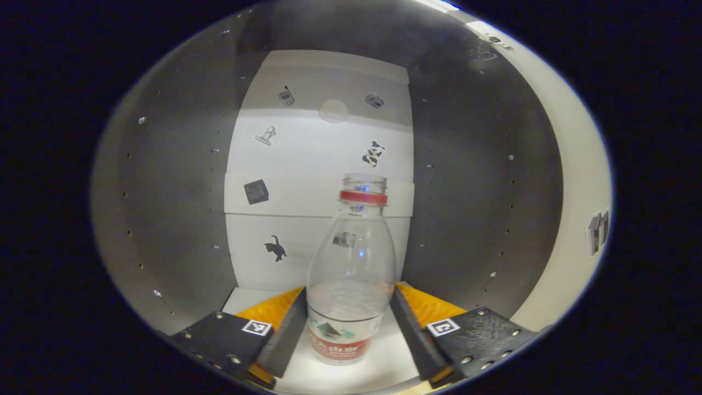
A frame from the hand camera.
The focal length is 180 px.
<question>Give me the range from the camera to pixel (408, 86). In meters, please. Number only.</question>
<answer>0.338</answer>
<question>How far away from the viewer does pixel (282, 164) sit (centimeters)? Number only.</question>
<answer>28.5</answer>
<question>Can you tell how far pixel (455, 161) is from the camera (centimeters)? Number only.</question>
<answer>23.7</answer>
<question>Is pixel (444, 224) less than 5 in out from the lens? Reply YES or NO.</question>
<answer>NO</answer>
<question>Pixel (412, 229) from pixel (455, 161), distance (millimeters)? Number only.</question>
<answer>185</answer>
